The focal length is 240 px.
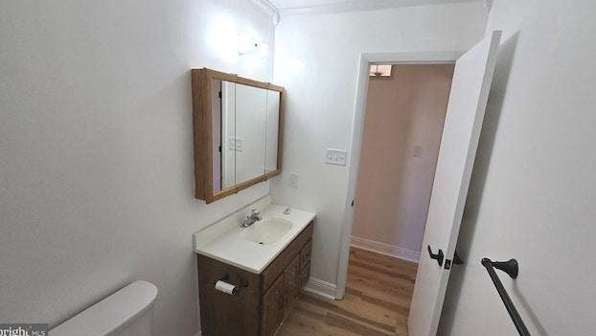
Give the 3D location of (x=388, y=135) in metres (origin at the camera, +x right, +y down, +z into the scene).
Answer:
(1.06, -0.38, 2.79)

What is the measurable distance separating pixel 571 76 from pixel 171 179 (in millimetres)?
1604

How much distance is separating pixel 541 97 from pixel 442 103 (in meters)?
2.00

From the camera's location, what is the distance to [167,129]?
4.13 feet

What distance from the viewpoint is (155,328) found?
1364 millimetres

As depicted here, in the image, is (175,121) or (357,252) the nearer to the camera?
(175,121)

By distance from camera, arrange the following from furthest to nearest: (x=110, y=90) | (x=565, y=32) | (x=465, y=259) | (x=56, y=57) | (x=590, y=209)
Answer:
(x=465, y=259)
(x=110, y=90)
(x=56, y=57)
(x=565, y=32)
(x=590, y=209)

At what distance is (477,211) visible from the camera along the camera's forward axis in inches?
44.3

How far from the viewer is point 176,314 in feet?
4.90

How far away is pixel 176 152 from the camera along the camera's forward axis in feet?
4.36

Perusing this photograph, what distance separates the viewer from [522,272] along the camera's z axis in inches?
28.0

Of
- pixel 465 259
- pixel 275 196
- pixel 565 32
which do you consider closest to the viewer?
pixel 565 32

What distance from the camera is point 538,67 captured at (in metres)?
0.77

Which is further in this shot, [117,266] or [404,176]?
[404,176]

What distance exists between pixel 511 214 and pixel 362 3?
168cm

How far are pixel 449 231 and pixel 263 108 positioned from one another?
149cm

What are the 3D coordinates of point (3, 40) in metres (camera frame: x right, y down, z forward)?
(-0.88, -0.38, 0.71)

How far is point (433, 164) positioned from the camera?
2643mm

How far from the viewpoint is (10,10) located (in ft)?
2.36

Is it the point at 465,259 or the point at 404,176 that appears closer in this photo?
the point at 465,259

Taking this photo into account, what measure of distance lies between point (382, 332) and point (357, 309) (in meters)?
0.27

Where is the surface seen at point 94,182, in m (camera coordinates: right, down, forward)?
(-0.83, 0.06, 0.98)

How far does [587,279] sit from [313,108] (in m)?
1.78
